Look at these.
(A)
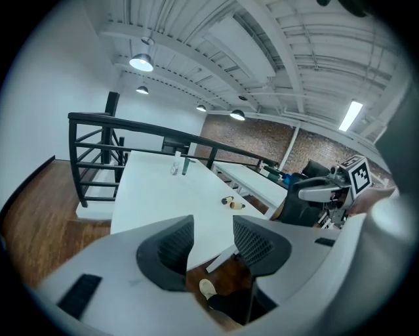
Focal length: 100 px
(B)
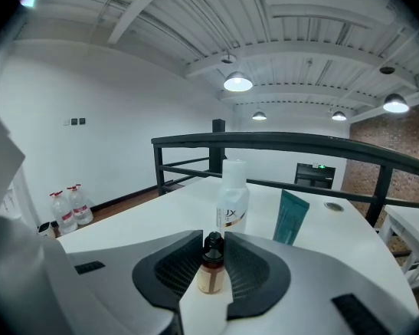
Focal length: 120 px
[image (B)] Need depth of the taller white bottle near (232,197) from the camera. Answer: Depth: 121 millimeters.
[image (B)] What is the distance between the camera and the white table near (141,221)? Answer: That's 223 millimeters.
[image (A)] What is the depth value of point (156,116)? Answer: Looks like 4658 millimeters.
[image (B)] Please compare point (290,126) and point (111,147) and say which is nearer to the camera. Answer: The closer one is point (111,147).
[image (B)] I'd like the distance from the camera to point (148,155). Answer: Estimated at 2180 millimeters.
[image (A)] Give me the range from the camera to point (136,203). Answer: Looks like 286 millimeters.
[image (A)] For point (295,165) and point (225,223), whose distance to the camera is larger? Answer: Point (295,165), it's more distant.
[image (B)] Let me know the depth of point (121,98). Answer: It's about 1547 millimeters away.
